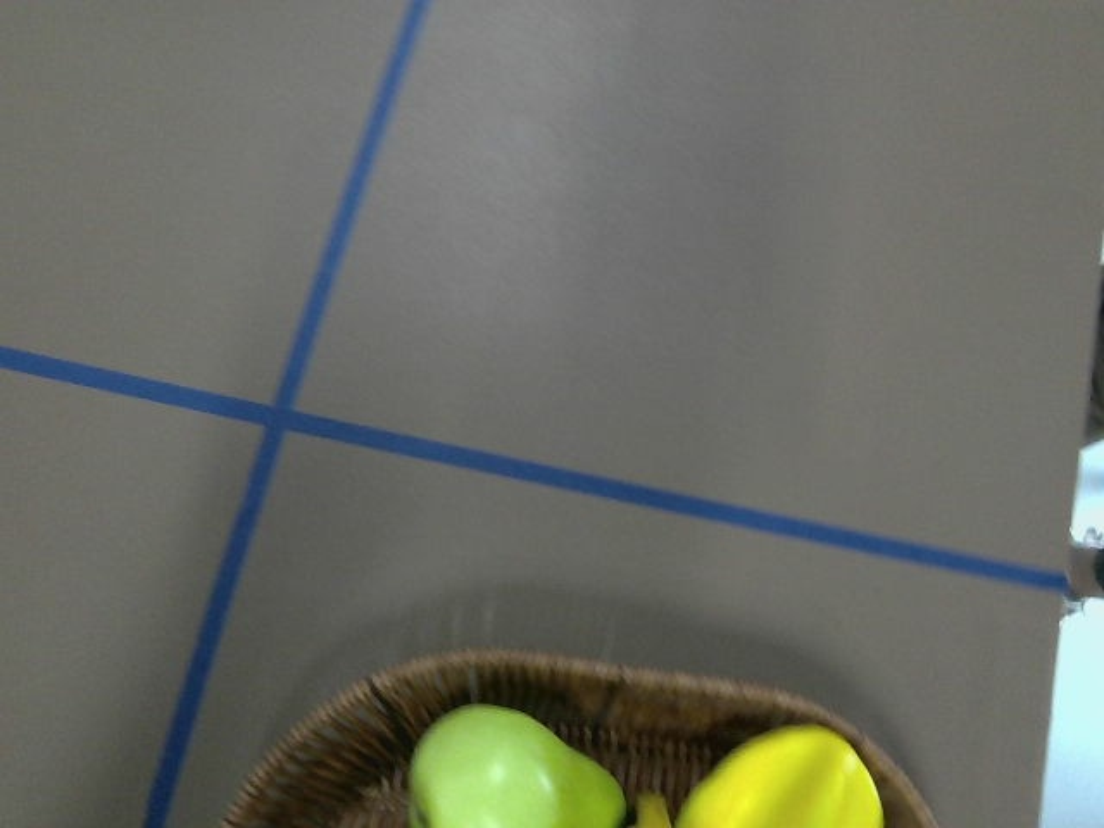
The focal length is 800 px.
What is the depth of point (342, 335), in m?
0.387
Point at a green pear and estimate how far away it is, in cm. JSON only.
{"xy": [489, 766], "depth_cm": 29.4}
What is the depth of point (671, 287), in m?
0.405
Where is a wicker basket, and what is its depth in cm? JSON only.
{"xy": [658, 728], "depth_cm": 34.0}
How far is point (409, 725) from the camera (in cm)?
33.2
